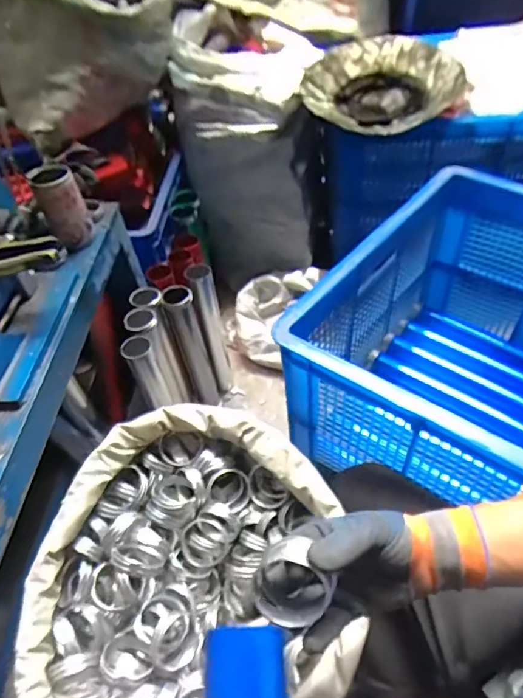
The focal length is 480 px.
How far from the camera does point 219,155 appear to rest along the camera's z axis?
3.868 feet

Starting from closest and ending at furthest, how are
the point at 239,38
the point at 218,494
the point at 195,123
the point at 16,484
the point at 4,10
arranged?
1. the point at 16,484
2. the point at 218,494
3. the point at 4,10
4. the point at 195,123
5. the point at 239,38

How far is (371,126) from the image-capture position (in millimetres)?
995

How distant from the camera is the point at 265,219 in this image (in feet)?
4.093

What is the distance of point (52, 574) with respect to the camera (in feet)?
1.669

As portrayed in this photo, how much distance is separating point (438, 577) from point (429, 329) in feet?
2.345

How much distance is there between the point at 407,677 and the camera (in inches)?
21.84

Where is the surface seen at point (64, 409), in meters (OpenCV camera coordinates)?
(-0.377, 0.119, 0.921)

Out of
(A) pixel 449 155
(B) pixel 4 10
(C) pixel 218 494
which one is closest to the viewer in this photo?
(C) pixel 218 494

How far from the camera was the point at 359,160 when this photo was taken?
1067mm

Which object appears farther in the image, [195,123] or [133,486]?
[195,123]

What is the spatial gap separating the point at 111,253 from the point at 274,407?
533mm

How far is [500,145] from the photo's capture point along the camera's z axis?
1.013 meters

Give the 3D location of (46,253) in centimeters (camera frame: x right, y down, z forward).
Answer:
(-26.9, -11.7, 62.3)

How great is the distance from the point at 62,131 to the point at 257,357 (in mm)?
632

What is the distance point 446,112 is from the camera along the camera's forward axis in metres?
0.988

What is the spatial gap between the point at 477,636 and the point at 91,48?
3.686 feet

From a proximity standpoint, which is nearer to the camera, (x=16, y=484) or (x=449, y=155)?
(x=16, y=484)

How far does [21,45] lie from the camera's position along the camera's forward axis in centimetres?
94.0

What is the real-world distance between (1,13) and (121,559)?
954mm

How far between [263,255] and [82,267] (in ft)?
2.124

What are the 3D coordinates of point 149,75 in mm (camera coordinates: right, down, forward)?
(-234, -570, 1066)
